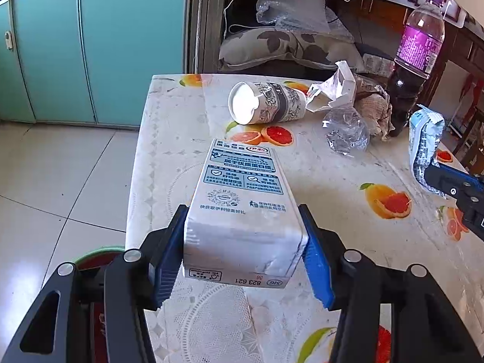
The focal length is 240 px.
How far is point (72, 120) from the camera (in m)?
0.90
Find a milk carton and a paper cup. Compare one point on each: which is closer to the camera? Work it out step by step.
Milk carton: at (245, 232), depth ≈ 8.9 cm
Paper cup: at (252, 102), depth ≈ 27.1 cm
Comparison: 8.9 < 27.1
Closer: milk carton
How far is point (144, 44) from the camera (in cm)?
70.6
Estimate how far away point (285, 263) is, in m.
0.09
